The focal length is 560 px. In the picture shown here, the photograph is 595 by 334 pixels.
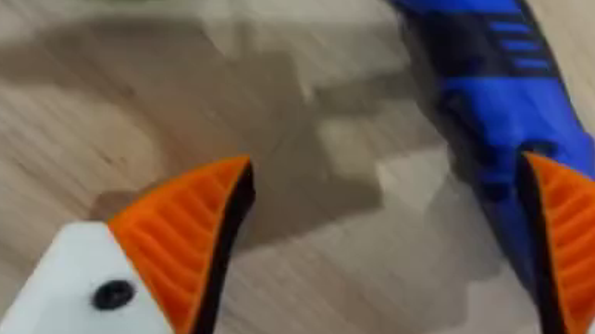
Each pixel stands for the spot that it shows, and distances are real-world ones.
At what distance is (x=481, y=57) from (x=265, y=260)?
0.375ft

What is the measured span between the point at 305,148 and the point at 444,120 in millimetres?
62

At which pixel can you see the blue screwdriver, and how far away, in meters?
(481,48), 0.196 meters

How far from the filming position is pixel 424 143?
0.235 m

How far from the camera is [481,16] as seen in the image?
19.2cm

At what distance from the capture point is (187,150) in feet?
0.691

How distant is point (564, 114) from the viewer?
0.682 feet

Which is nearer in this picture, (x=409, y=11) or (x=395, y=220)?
(x=409, y=11)

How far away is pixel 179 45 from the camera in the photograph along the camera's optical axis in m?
0.201

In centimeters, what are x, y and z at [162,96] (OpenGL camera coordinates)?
(-4.7, 2.5, -20.4)

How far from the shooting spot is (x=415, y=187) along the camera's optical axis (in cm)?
23.8

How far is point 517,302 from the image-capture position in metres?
0.266

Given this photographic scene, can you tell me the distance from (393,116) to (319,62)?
39 mm

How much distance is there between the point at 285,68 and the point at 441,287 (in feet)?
0.400

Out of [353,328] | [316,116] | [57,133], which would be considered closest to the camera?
[57,133]

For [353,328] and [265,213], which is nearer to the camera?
[265,213]

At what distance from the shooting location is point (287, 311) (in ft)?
0.772

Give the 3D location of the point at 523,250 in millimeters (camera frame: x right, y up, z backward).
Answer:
(95, -35, -229)
